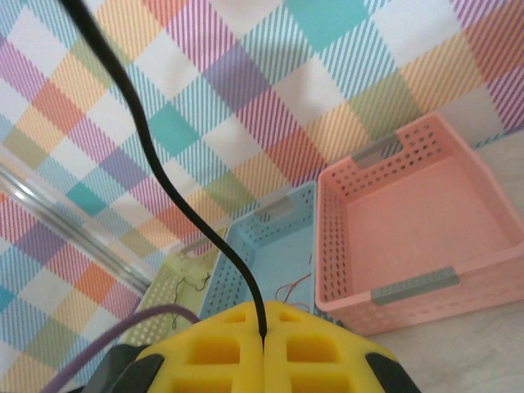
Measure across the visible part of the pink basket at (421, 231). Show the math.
Physical size ≈ 21.5 cm
Edge pixels: (317, 244), (507, 199)
Size in pixels = √((507 − 317)² + (244 − 199)²) = 195 px
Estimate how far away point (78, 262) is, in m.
0.869
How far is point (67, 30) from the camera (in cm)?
54.9
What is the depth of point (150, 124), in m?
0.631
